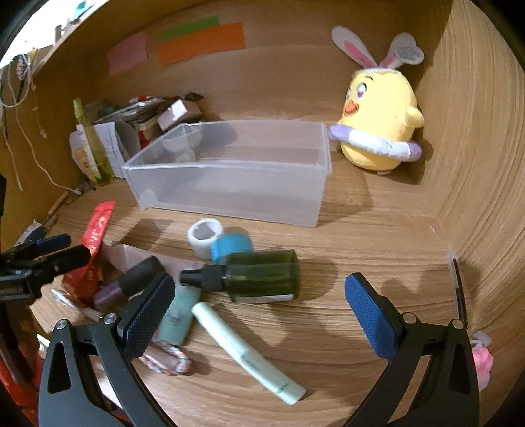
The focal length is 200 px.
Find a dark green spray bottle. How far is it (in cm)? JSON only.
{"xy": [256, 276], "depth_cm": 13.9}
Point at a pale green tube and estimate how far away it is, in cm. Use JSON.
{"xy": [246, 351], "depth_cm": 11.8}
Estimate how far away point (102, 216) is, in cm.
19.4
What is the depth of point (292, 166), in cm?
17.3
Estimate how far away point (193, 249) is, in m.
0.213
